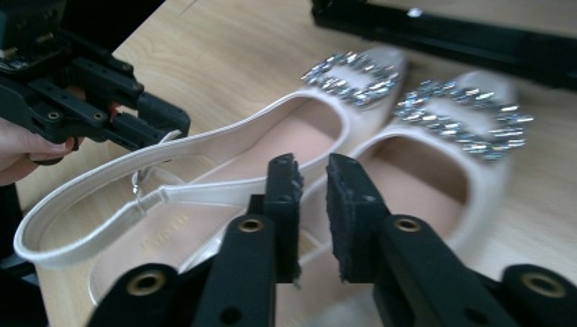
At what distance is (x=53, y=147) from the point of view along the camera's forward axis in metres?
0.198

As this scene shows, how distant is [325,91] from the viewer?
183mm

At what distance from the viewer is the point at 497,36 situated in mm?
193

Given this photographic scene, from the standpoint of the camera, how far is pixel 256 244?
65mm

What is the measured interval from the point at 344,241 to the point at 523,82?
183mm

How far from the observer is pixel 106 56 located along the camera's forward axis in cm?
22.1

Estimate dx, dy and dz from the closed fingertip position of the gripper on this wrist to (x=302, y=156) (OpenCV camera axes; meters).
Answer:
(0.002, -0.014, 0.102)

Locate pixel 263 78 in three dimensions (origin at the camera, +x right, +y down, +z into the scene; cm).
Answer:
(-2.3, -8.2, 28.2)

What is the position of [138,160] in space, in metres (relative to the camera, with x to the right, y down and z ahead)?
(-0.083, -0.002, 0.165)

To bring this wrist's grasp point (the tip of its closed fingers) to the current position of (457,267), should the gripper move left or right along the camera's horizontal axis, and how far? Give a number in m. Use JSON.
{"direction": "right", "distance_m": 0.024}

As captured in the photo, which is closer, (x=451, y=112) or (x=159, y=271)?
(x=159, y=271)

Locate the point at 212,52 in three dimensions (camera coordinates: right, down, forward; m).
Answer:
(-0.085, -0.128, 0.337)

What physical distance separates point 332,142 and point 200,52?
0.223m

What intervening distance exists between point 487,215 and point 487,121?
0.168 feet

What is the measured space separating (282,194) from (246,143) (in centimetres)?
14.3

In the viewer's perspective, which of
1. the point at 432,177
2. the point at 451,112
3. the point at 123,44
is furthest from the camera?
the point at 123,44

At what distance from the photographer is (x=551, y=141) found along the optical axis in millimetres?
163

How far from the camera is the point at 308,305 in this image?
6.77 inches

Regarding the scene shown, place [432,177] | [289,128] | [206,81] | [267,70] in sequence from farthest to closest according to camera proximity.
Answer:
[206,81]
[267,70]
[289,128]
[432,177]

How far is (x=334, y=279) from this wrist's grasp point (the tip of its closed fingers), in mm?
86

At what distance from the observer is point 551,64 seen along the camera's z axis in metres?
0.171

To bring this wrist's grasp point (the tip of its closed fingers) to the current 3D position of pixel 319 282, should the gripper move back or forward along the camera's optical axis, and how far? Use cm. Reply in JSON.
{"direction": "forward", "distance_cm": 6.3}

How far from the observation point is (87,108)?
0.183 m

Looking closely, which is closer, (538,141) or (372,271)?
(372,271)

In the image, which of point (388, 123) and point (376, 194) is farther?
point (388, 123)

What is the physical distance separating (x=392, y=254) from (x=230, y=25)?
351 mm

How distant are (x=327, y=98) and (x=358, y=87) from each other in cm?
2.0
